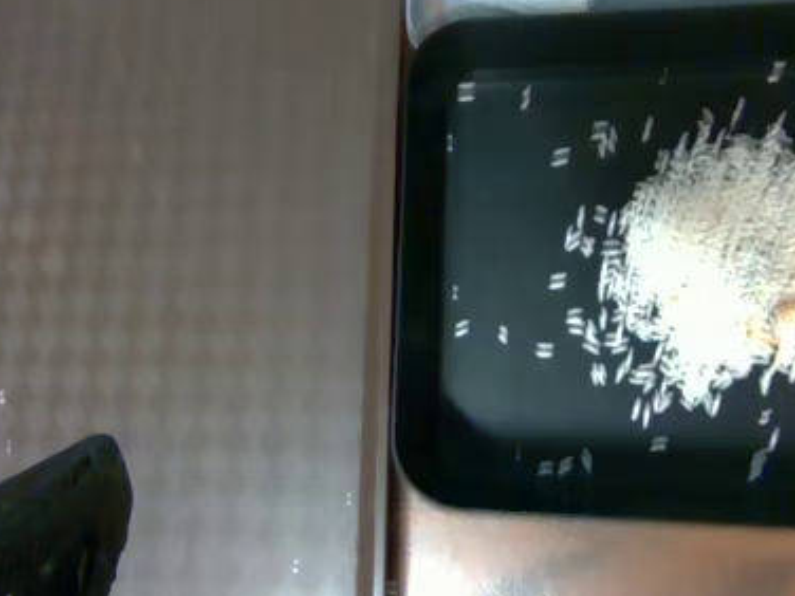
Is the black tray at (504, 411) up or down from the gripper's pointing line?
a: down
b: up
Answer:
a: down
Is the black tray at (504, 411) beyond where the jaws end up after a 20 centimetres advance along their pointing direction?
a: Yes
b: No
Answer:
b: No
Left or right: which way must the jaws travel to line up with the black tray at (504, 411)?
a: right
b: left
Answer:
a: right
